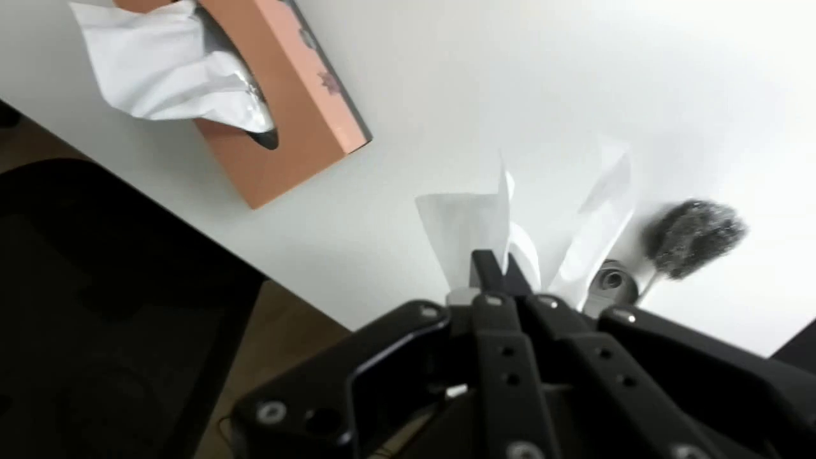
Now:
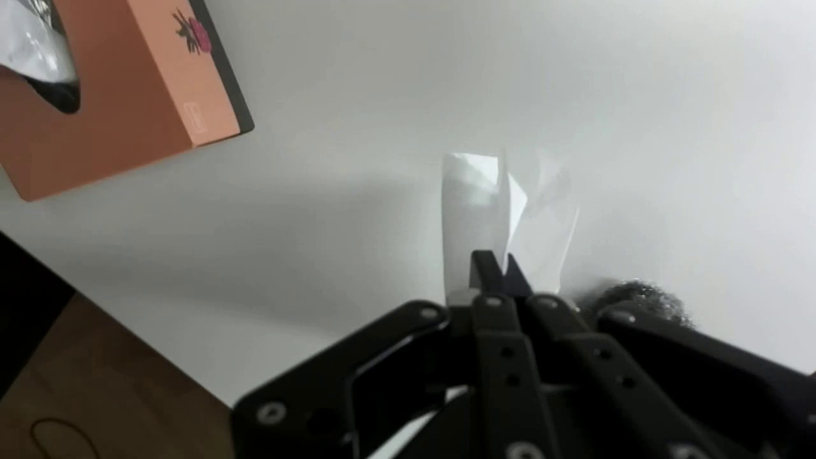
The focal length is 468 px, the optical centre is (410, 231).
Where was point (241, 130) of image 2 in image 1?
[366, 140]
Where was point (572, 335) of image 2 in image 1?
on the gripper
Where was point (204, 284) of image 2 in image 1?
[353, 258]
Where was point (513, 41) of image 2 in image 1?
[550, 32]
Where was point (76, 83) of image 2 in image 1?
[275, 129]
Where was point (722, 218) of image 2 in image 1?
[762, 133]
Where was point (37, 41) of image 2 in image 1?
[253, 109]
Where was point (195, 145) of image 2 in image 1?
[347, 153]
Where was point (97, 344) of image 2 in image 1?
[257, 348]
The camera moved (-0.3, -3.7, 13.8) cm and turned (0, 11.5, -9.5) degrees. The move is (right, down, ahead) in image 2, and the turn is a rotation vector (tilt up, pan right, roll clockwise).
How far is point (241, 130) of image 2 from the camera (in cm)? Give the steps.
Same point in image 1: (366, 140)
Lens distortion: small
Corrected for the turn = (366, 140) rotated by (0, -11.5, 9.5) degrees = (285, 122)
Parallax in x = 285 - 241 = 44 px
Pixels from centre = 285 - 410 = -125 px
Depth = (focal length · move right - pixels from centre · move ahead) / parallax = (468 · (-0.3) - (-125) · 13.8) / 44 = (-140.4 - (-1725)) / 44 = 1584.6 / 44 = 36.0 cm
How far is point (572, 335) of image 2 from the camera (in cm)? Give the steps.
Same point in image 1: it moves with the camera, so can't triangulate
Estimated depth ≈ 10.6 cm
